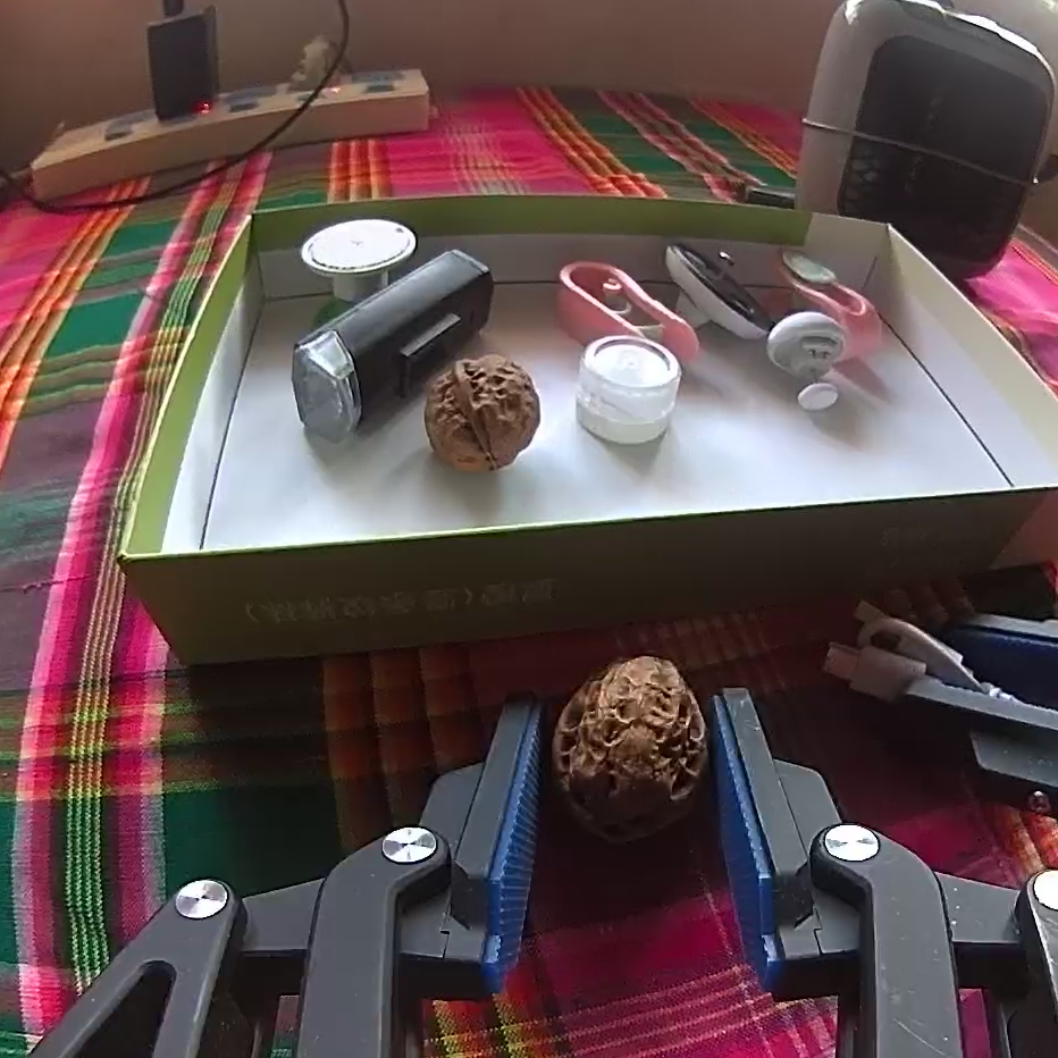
In the camera image, which way does the gripper travel when it goes straight from the power strip at 231,123 over to the brown walnut at 630,757: right or left?
right
Would a robot be mistaken if it reported that the black light at 391,345 appears right of the power strip at 231,123 in the camera image?
no
If the gripper traveled in a straight line from the camera to each object, which trip would be longer, the brown walnut at 630,757 or the grey heater at 929,127?
the grey heater
Which side of the grey heater at 929,127, left or right in the image, would need padding to protect it from a sideways knock against the brown walnut at 630,757?
left
To have a horizontal scan of the image reach the black light at 391,345 before the grey heater at 929,127, should it begin at the left or right edge?
left
